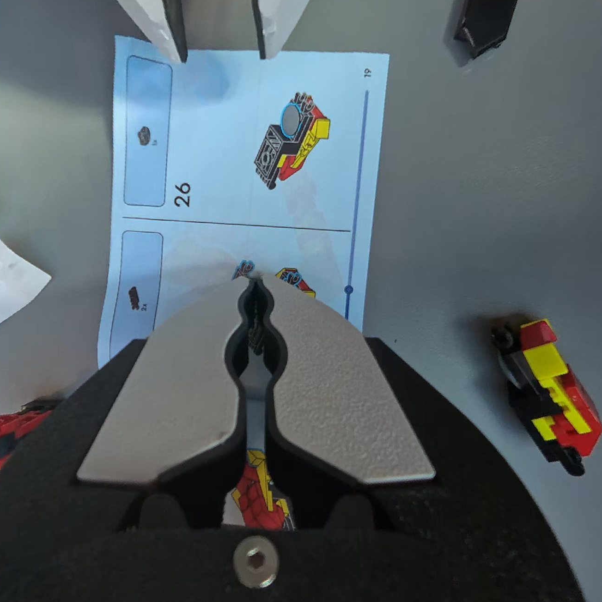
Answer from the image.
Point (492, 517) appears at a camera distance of 2.4 inches.
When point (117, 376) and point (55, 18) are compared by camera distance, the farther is point (55, 18).
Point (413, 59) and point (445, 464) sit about 5.5 inches from each other.
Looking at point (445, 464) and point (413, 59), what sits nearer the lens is point (445, 464).
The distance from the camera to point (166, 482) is 2.4 inches.
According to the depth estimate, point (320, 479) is 2.6 inches from the camera.
